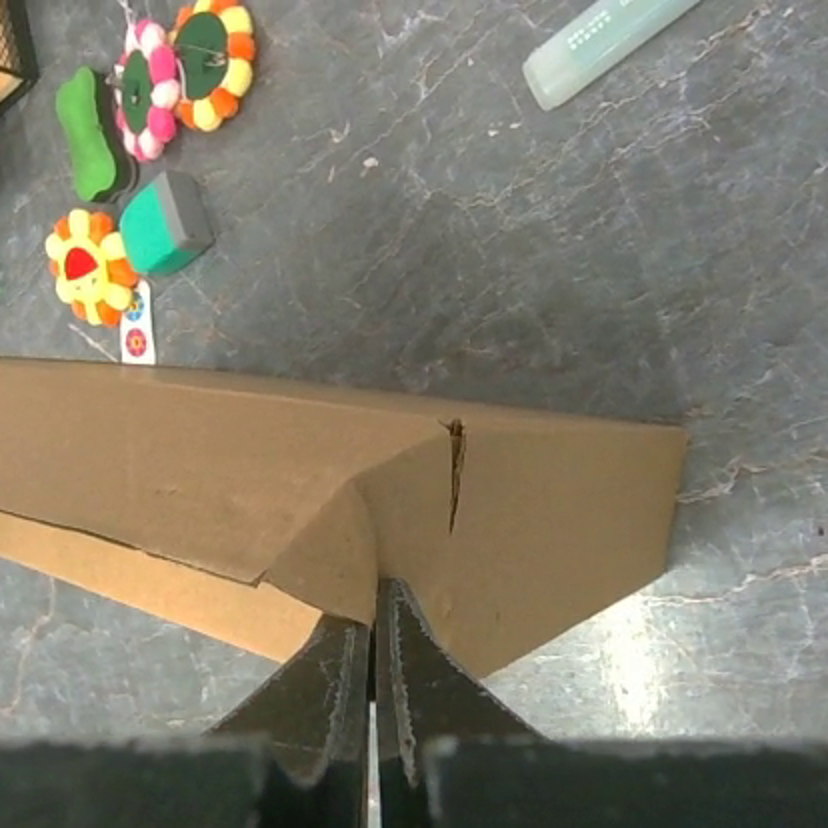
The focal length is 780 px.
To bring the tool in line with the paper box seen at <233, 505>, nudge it left.
